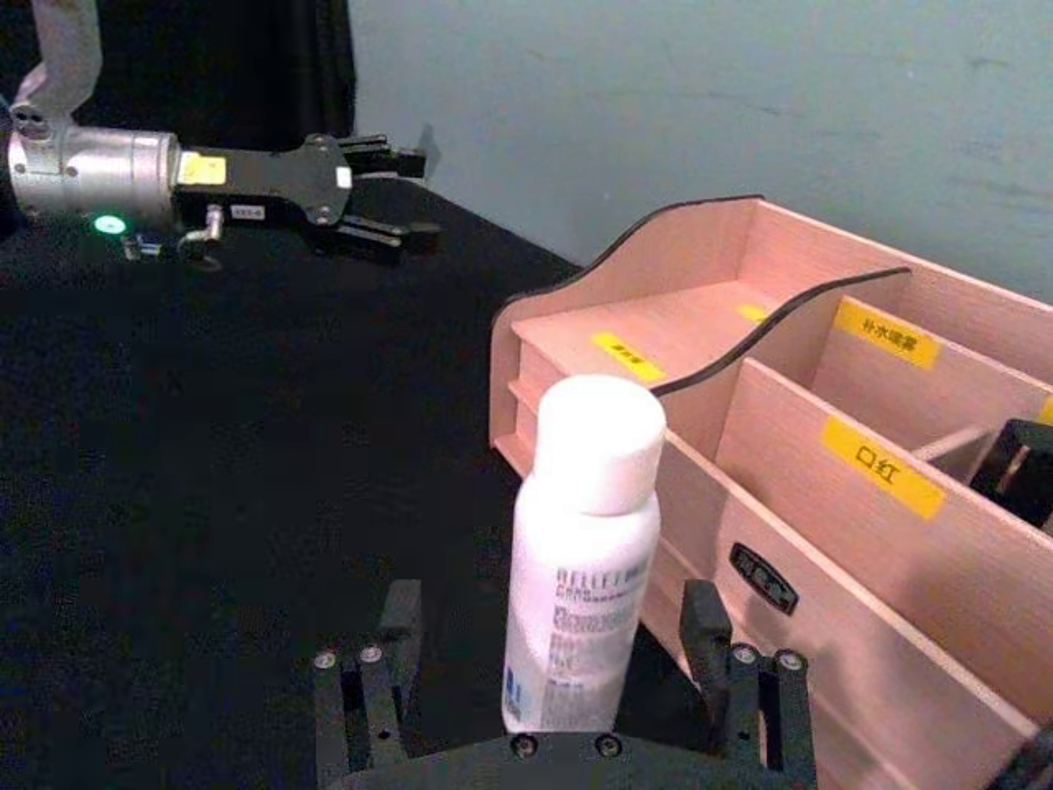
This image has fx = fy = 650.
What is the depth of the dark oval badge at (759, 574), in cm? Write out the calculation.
True size ≈ 2.9 cm
Endpoints: (732, 546), (793, 608)
Size in pixels = √((793 − 732)² + (608 − 546)²) = 87 px
Distance from the camera = focal length × true size / size in pixels = 650 × 2.9 / 87 = 21.7 cm
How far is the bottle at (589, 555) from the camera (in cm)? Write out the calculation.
True size ≈ 4.1 cm
Endpoints: (513, 550), (652, 560)
Size in pixels = √((652 − 513)² + (560 − 550)²) = 139 px
Distance from the camera = focal length × true size / size in pixels = 650 × 4.1 / 139 = 19.2 cm
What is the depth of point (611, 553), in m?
0.180
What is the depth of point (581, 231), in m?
0.651
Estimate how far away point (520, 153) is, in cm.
69.0
